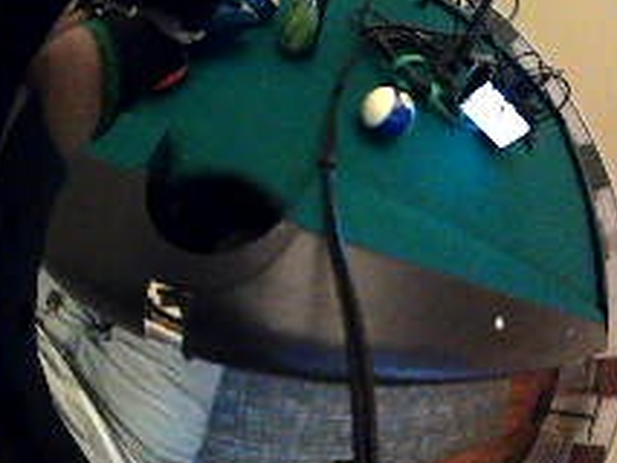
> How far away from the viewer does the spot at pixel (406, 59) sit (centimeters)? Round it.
Maybe 24 centimeters.
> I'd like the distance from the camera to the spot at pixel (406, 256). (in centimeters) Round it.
Depth: 18 centimeters.
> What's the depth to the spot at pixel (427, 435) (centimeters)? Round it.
Around 86 centimeters.
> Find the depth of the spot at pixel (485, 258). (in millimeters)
198 millimeters or so.
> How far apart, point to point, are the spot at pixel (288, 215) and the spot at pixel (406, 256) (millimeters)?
~99 millimeters
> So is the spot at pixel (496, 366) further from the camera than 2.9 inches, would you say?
yes
